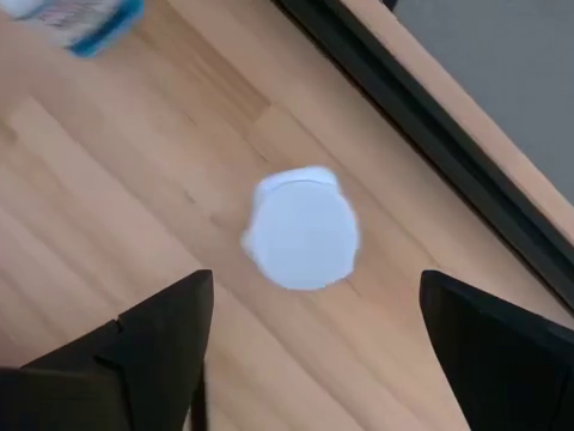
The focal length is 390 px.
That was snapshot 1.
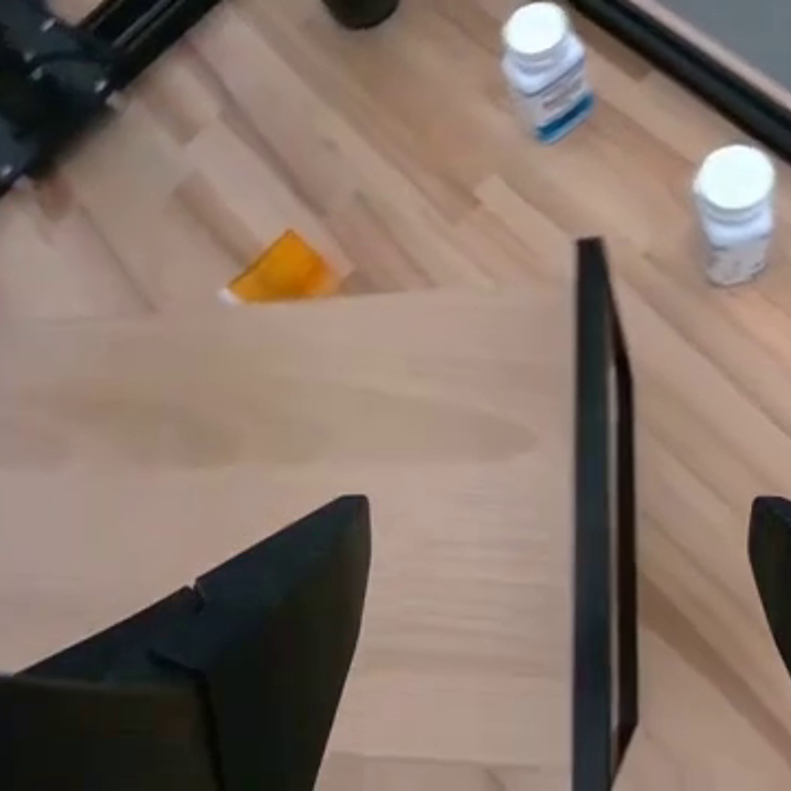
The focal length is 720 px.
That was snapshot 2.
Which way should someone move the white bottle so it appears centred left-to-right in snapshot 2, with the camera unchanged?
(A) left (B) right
A
